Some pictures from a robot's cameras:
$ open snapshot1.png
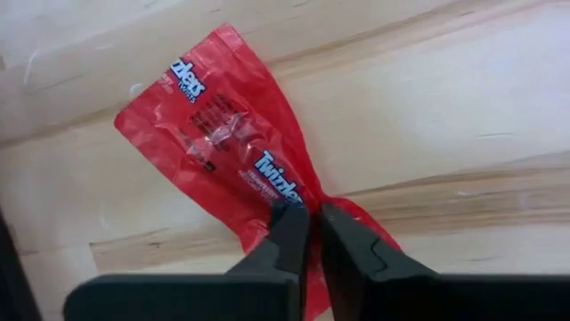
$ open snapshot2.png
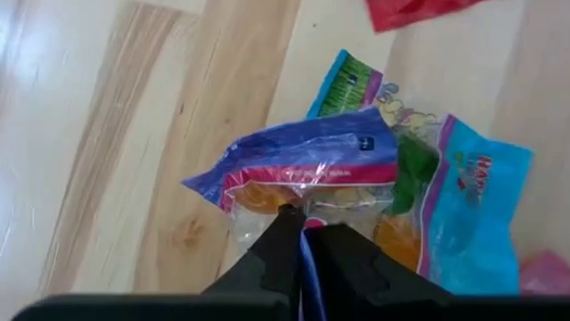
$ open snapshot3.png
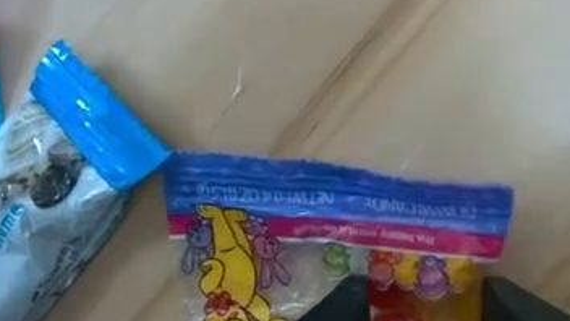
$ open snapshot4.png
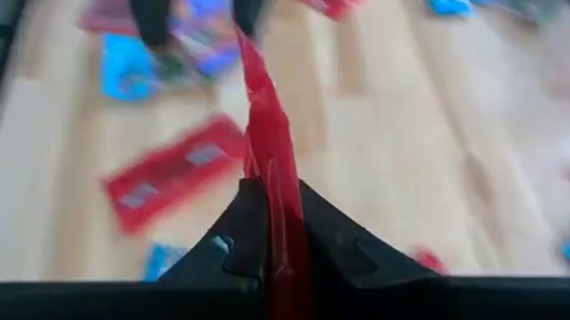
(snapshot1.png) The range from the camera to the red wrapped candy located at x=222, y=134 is 4.0 inches.
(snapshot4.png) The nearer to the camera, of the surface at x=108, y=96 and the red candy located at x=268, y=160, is the red candy located at x=268, y=160.
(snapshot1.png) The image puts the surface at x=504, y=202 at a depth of 4.0 inches.
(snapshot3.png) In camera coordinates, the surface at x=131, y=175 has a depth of 4.5 inches.
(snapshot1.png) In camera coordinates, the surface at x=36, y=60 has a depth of 4.9 inches.
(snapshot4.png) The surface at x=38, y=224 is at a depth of 10.7 inches.
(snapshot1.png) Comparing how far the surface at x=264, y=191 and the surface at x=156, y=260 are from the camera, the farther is the surface at x=156, y=260.
